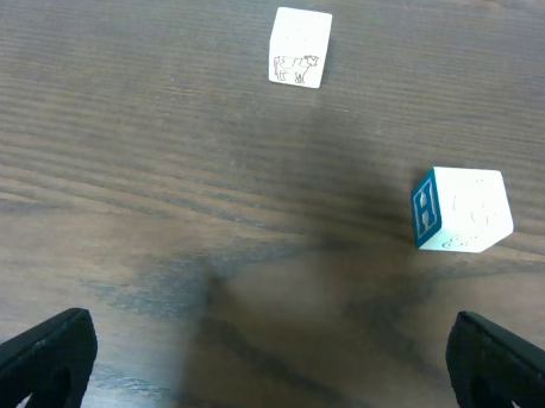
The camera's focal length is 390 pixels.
Question: how far sideways is the cow drawing seen at [287, 64] from the tool tip
(in cm)
Answer: right: 1.1 cm

Question: how far sideways is the blue-sided cube seen at [425, 201] from the tool tip
Options: left: 7.4 cm | right: 7.4 cm
Answer: right: 7.4 cm

Question: From the hand camera, give the cow drawing seen at [287, 64]'s vertical offset from the gripper centerline.
Options: up: 4.3 cm | down: 4.3 cm
Answer: up: 4.3 cm

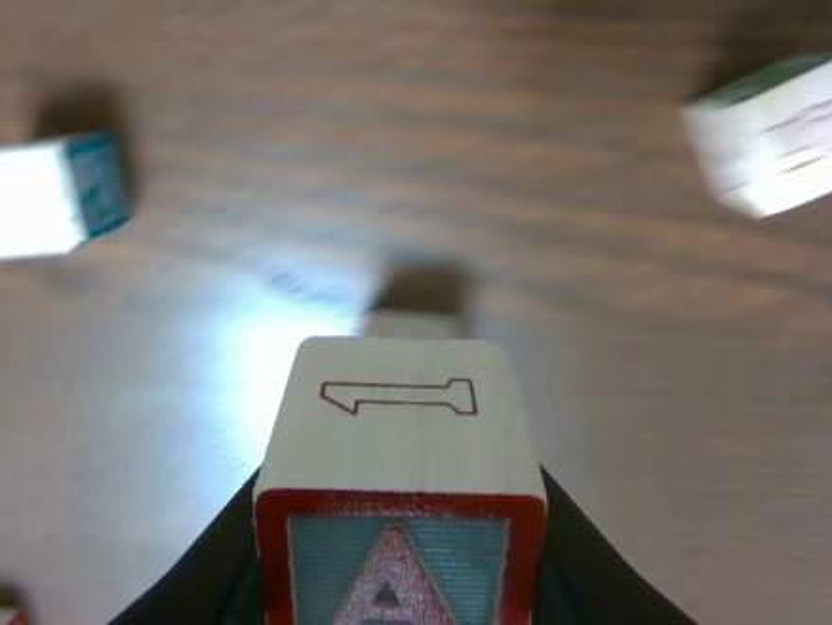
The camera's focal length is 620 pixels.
Question: how far sideways is the cube seen at [40, 189] from the tool tip
Options: right: 9.9 cm | left: 9.9 cm
Answer: left: 9.9 cm

Question: From the hand camera, give the cube seen at [40, 189]'s vertical offset from the gripper centerline.
Options: down: 2.2 cm | up: 2.2 cm
Answer: up: 2.2 cm

